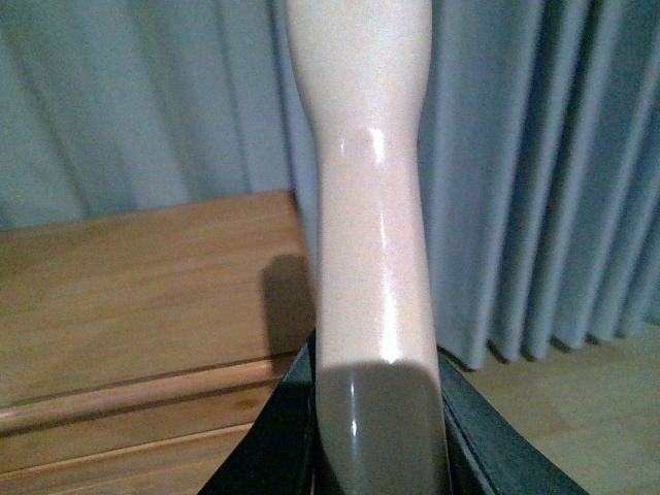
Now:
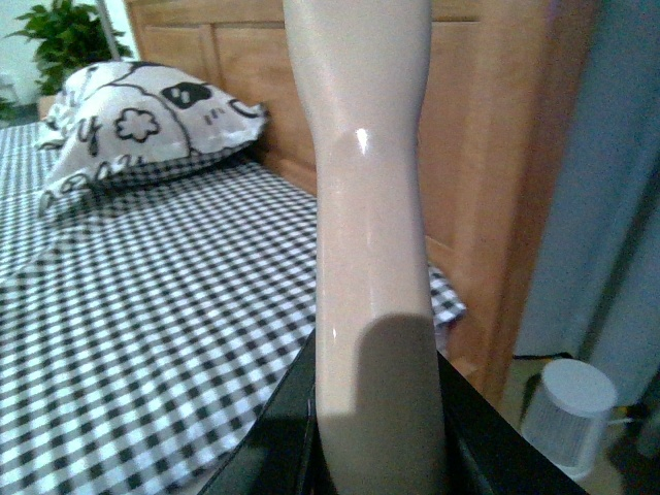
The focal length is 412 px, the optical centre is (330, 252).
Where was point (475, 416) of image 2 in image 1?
on the gripper
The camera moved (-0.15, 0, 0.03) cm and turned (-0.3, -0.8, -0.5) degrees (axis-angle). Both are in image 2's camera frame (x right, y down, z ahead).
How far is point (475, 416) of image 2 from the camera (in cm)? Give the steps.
In image 1: it moves with the camera, so can't triangulate
Depth by eye: about 6.9 cm
